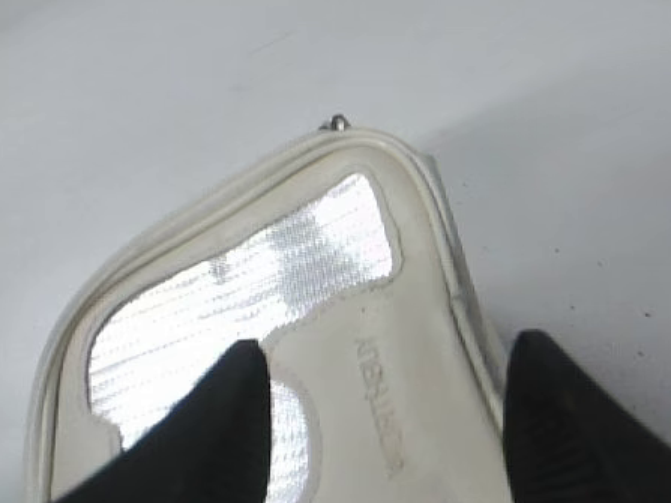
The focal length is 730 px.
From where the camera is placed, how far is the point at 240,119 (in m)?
0.43

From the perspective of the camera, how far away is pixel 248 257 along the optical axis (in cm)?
22.9

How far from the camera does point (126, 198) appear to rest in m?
0.44

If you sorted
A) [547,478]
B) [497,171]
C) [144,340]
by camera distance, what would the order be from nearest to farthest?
1. [547,478]
2. [144,340]
3. [497,171]

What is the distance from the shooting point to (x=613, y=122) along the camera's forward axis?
345 mm

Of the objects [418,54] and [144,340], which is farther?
[418,54]

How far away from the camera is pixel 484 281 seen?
0.33m

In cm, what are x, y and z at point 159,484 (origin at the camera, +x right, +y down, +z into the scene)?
(-1.8, 2.4, 8.0)

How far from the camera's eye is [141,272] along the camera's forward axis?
0.791 ft

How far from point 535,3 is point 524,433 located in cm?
34.3

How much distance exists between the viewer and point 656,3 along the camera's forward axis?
36.7 cm

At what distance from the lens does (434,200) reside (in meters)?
0.20

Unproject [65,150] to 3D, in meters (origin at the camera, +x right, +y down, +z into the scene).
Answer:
(-0.167, -0.063, 0.477)

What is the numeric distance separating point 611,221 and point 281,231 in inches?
6.64

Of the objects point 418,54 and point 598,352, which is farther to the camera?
point 418,54

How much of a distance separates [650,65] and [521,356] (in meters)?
0.30

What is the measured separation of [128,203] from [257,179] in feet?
0.72

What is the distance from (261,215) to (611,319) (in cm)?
16.0

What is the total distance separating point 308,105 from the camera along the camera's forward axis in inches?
16.58

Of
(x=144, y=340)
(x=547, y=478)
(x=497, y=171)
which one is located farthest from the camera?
(x=497, y=171)

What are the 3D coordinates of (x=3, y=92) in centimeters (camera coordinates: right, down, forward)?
(-22.6, -10.9, 52.9)

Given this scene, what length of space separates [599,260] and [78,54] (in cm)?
38.0

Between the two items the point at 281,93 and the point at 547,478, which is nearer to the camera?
the point at 547,478
